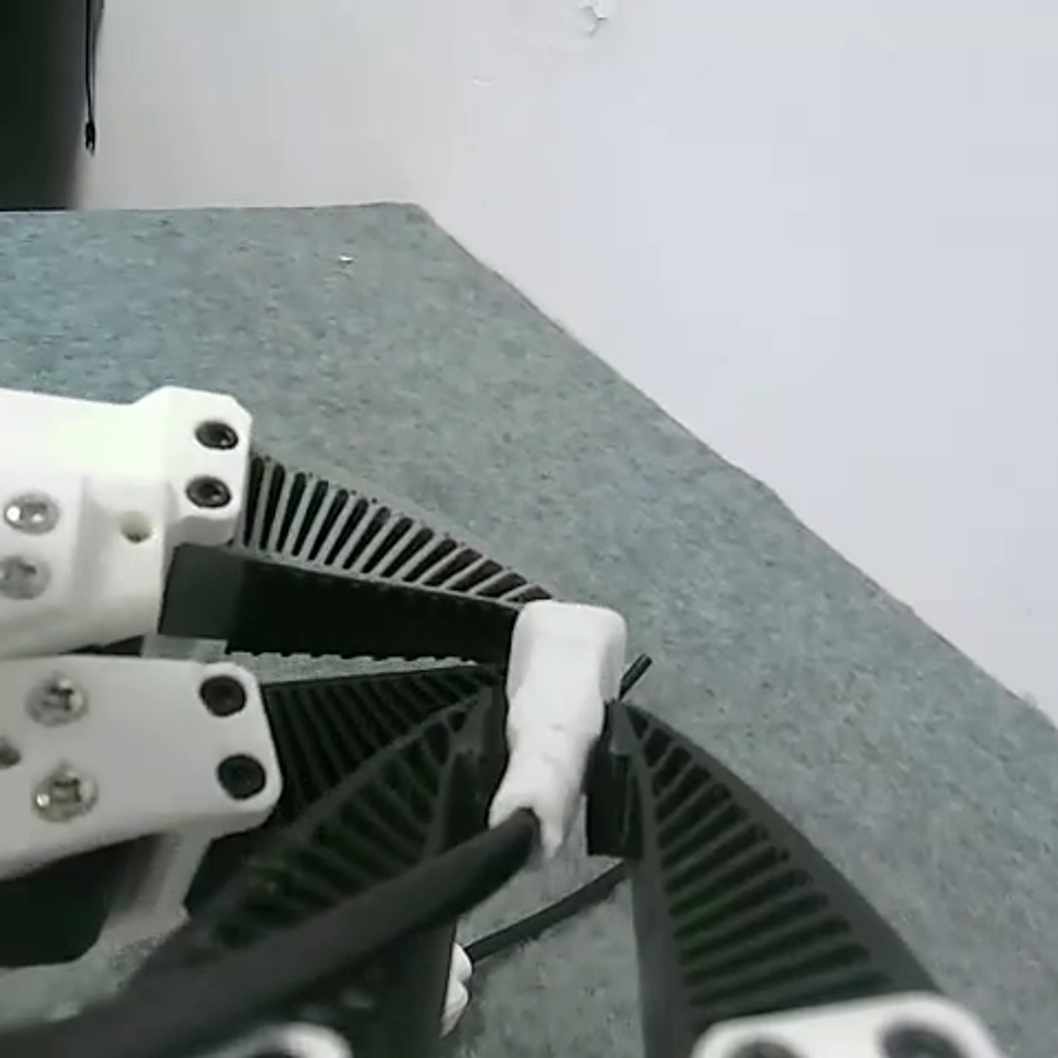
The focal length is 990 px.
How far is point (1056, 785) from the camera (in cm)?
47.0
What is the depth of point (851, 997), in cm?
8.0
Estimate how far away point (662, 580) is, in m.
0.50
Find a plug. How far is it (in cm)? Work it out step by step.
Location: (554, 717)
Edge pixels: (507, 722), (599, 737)
Size in the image = √((599 - 507)² + (737 - 722)²) = 93 px
Physical size ≈ 1.1 cm
Distance = focal length · physical size / size in the image = 990 · 1.1 / 93 = 11.7 cm
